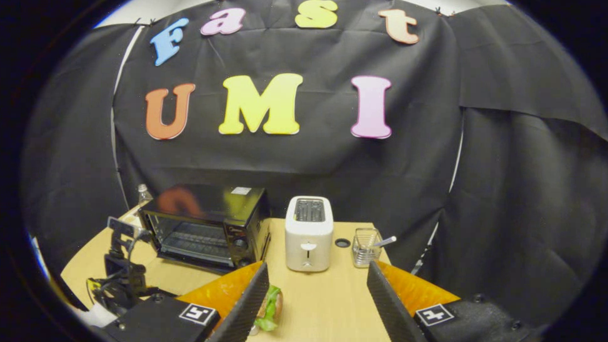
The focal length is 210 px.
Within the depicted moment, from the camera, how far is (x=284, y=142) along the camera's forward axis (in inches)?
32.01

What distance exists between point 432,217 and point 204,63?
4.563 ft

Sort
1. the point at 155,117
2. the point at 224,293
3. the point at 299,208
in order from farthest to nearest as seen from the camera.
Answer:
the point at 155,117
the point at 299,208
the point at 224,293

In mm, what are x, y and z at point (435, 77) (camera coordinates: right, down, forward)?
(590, -511, 686)

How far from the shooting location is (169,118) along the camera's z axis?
0.804m

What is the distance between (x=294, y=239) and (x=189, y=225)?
404mm

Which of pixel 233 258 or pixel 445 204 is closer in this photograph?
pixel 233 258

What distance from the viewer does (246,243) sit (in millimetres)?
412

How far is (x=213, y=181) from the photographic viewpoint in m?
0.861

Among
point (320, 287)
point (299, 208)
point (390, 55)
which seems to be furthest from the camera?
point (390, 55)

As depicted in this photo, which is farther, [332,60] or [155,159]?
[155,159]

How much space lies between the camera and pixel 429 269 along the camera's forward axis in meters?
0.799

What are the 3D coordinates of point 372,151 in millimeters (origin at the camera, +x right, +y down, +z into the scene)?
(279, -93, 788)

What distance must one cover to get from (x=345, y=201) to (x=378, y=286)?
0.750 meters

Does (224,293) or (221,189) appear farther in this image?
(221,189)

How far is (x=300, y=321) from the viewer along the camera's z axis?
1.039 ft

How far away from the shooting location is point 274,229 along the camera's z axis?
67.9 centimetres

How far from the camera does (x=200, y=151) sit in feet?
2.753

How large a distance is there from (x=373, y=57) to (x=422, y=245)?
1.059 metres

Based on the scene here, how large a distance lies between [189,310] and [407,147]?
0.889 meters

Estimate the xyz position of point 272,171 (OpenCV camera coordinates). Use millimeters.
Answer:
(-133, -1, 833)

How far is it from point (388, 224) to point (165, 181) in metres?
1.140

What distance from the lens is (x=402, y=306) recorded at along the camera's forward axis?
69mm
